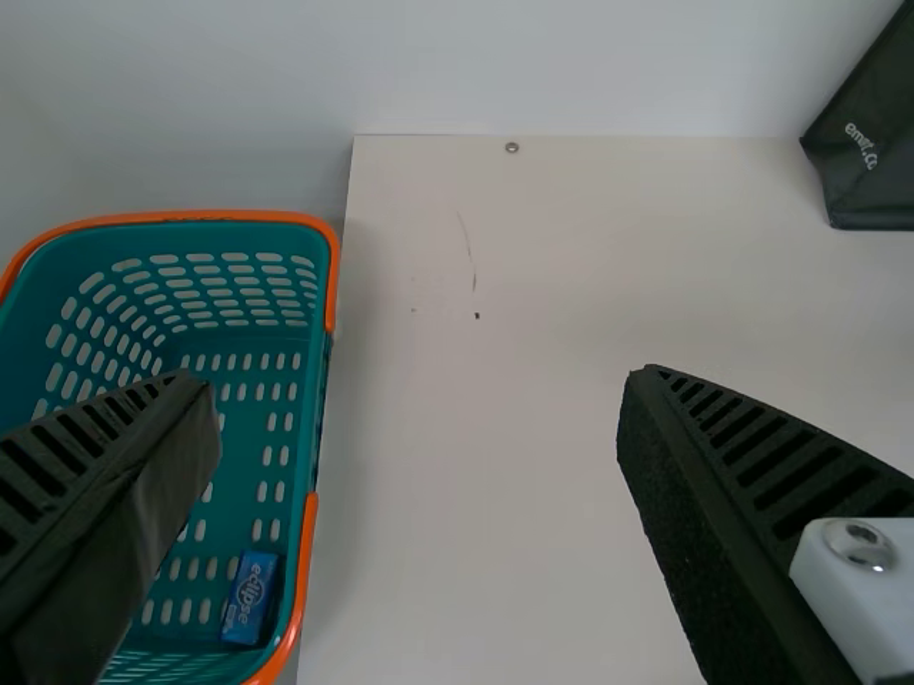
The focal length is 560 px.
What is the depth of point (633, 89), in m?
0.56
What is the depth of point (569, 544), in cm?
41.2
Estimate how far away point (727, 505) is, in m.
0.08
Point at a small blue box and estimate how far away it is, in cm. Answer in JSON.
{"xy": [250, 597], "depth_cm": 50.0}
